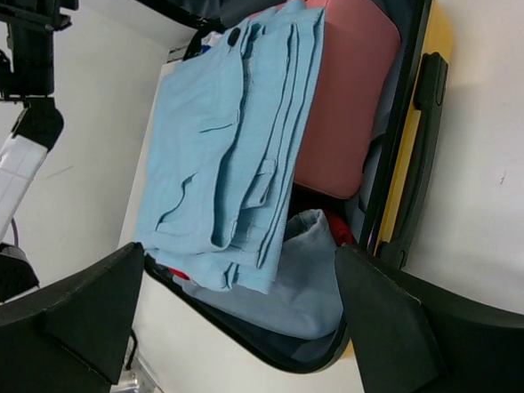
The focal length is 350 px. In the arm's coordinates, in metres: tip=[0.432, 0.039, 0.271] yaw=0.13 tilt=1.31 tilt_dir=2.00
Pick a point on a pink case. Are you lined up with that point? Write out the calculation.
Pink case: at (346, 88)
Going straight down, the gripper lands at: (462, 282)
Gap right in the image ~ -0.029 m
Gap up in the image ~ 0.173 m
Image right, in the arm's axes = (cos(yaw), sin(yaw)) = (cos(0.13), sin(0.13)) = (0.992, 0.130)
Image up, in the arm's axes = (-sin(yaw), cos(yaw)) = (-0.130, 0.992)
Move = gap right * image right + gap up * image up = -0.029 * (0.992, 0.130) + 0.173 * (-0.130, 0.992) = (-0.051, 0.168) m
New position = tip + move = (0.432, 0.039) + (-0.051, 0.168) = (0.381, 0.207) m
Distance to move = sqrt((-0.051)**2 + 0.168**2) = 0.176 m
Lined up (within 0.02 m)? 0.176 >= 0.02, so no
